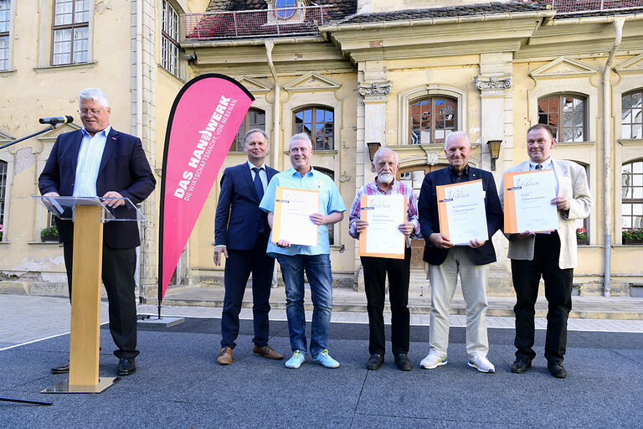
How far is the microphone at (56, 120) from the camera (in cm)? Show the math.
Edge pixels: (39, 122), (73, 118)
Real size across the view ≈ 31.0 cm
Size in pixels = √((73 − 39)² + (122 − 118)²) = 34 px
Focal length ≈ 440 px
Distance from the camera = focal length × real size / size in pixels = 440 × 31.0 / 34 = 401.2 cm
